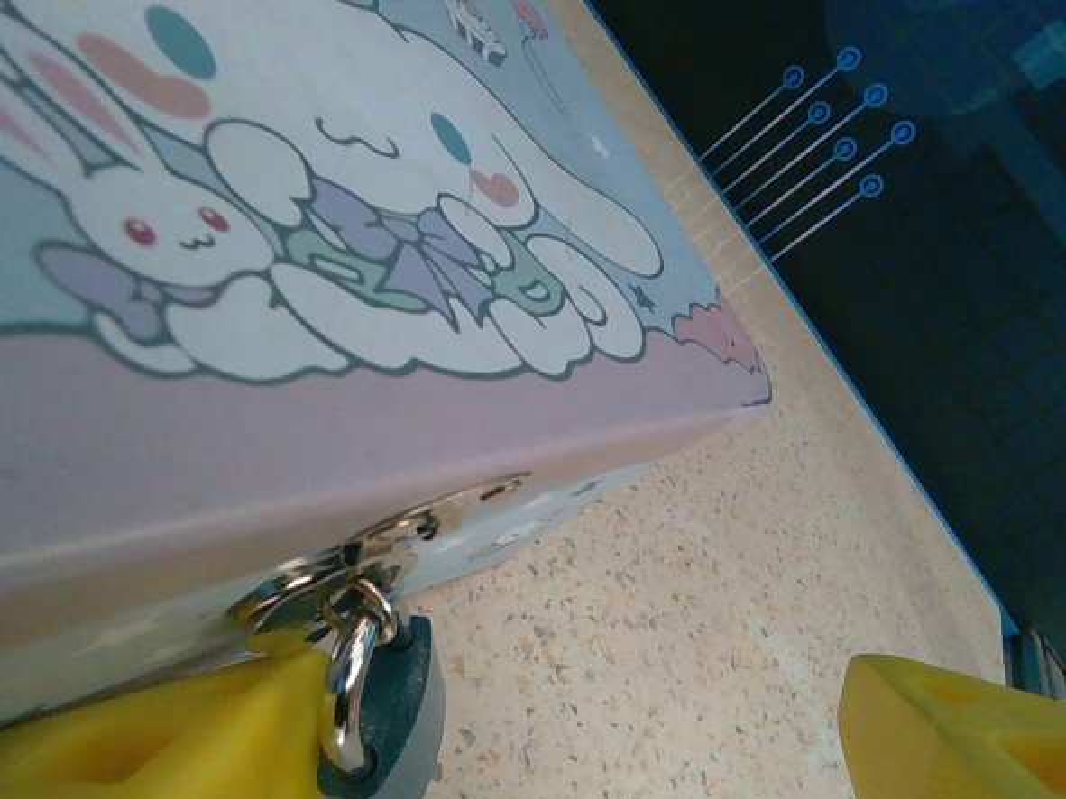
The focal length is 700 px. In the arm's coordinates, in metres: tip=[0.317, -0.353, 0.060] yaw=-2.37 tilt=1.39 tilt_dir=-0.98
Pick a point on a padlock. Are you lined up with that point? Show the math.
Padlock: at (383, 707)
Spot straight below the gripper: (454, 754)
Offset right in the image ≈ -0.018 m
Offset up in the image ≈ -0.002 m
Image right, in the arm's axes = (cos(yaw), sin(yaw)) = (cos(-2.37), sin(-2.37)) = (-0.717, -0.697)
Image up, in the arm's axes = (-sin(yaw), cos(yaw)) = (0.697, -0.717)
Move = offset right * image right + offset up * image up = -0.018 * (-0.717, -0.697) + (-0.002) * (0.697, -0.717) = (0.012, 0.014) m
Goal = tip + move = (0.317, -0.353) + (0.012, 0.014) = (0.329, -0.339) m
Length of the move = sqrt(0.012^2 + 0.014^2) = 0.018 m
Lined up (within 0.02 m)? 0.018 < 0.02, so yes
